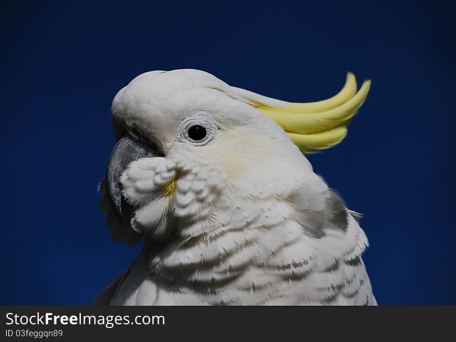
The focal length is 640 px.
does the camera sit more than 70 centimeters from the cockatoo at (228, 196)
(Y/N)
N
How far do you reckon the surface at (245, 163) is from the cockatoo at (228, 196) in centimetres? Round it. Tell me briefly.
Somewhere around 3 centimeters.
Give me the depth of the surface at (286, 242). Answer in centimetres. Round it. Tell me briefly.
Around 41 centimeters.
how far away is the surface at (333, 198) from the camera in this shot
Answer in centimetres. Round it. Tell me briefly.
Somewhere near 44 centimeters.
